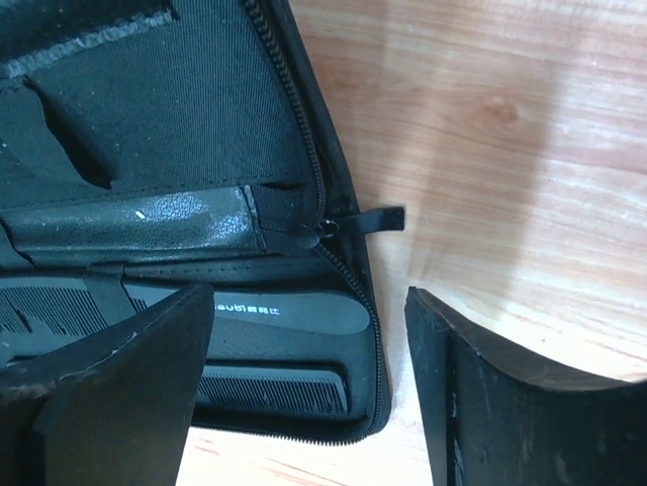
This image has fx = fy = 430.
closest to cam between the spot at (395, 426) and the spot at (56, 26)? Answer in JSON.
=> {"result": "spot at (56, 26)"}
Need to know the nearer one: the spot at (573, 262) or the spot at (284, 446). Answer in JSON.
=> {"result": "spot at (573, 262)"}
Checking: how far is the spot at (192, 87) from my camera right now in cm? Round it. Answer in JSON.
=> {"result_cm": 12}
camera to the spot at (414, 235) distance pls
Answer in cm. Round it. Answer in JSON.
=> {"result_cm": 15}
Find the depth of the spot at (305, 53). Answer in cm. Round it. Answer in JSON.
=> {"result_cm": 13}
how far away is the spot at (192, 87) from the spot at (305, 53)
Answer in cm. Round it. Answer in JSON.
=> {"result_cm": 3}
